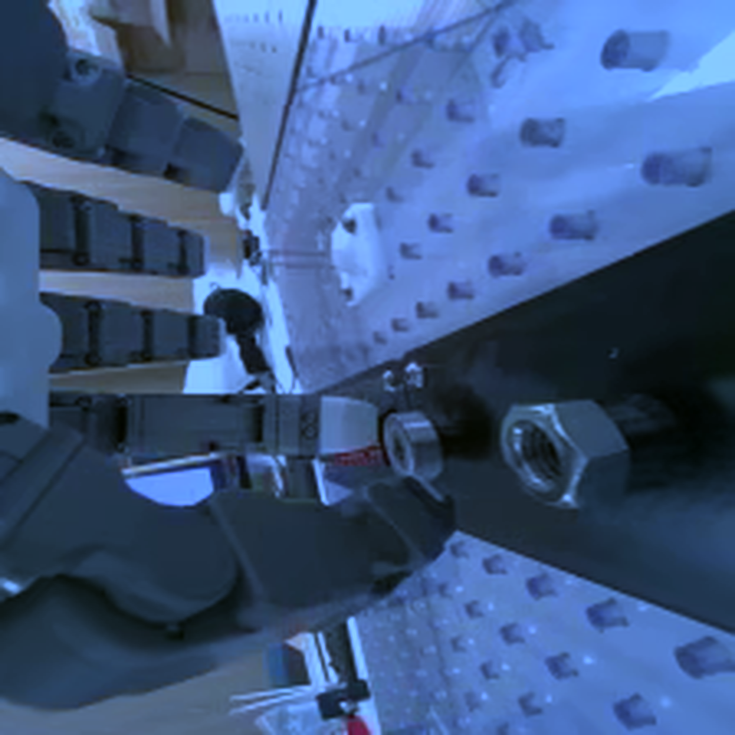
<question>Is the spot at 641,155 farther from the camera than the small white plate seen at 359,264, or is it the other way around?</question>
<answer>That would be the small white plate seen at 359,264.</answer>
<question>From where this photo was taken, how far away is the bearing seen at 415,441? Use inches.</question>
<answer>5.5 in from the camera.</answer>
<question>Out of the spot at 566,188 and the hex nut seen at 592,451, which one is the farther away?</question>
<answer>I'd go with the spot at 566,188.</answer>
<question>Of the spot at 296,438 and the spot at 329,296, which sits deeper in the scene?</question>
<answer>It's the spot at 329,296.</answer>
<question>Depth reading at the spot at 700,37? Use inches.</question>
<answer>2.9 in, roughly.</answer>
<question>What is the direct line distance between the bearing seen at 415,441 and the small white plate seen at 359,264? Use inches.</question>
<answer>Looks like 3.8 in.</answer>
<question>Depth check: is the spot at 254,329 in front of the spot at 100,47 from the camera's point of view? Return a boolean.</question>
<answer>true</answer>
